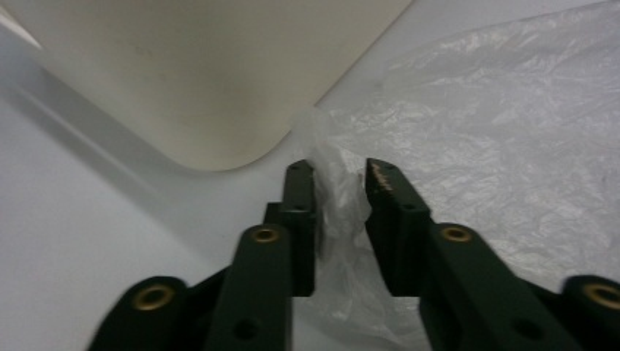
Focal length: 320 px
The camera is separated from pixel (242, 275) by 6.0 cm.
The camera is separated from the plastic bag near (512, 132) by 13.4 cm.
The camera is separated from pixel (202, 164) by 14.2 cm.
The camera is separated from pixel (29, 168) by 15.8 cm.
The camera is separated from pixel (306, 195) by 8.6 cm.
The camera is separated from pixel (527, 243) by 9.7 cm.
